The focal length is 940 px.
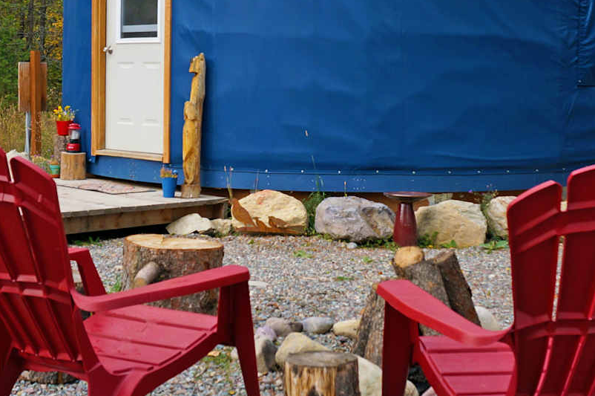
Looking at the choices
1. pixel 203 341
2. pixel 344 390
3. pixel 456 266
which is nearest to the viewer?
pixel 344 390

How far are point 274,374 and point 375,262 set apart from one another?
6.39 feet

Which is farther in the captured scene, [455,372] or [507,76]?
[507,76]

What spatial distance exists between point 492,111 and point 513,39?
1.60 ft

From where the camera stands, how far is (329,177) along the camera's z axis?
5.72 metres

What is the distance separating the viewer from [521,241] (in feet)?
5.53

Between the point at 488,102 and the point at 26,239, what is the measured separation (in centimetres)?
421

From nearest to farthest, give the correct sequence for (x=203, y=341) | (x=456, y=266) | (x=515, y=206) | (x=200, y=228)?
1. (x=515, y=206)
2. (x=203, y=341)
3. (x=456, y=266)
4. (x=200, y=228)

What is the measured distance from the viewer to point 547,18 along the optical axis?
5929 millimetres

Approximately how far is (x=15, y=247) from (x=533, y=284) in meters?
1.09

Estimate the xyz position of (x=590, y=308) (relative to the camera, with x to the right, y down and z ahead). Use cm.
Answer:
(57, 21, 181)

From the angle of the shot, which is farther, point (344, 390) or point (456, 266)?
point (456, 266)

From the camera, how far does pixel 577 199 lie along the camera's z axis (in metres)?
1.72

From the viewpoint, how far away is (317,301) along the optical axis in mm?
3816

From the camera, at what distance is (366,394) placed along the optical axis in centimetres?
268

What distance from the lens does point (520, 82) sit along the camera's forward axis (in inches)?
231

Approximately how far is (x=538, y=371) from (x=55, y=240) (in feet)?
3.34

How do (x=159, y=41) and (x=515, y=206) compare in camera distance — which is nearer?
(x=515, y=206)

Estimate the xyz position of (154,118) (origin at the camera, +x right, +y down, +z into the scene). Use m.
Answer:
(-0.93, -0.52, 6.13)

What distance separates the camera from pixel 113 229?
5.72 metres

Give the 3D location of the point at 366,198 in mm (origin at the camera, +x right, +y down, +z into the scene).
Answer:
(430, 2, 5824)

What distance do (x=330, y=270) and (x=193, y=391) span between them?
5.88 ft

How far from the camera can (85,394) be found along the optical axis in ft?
9.32
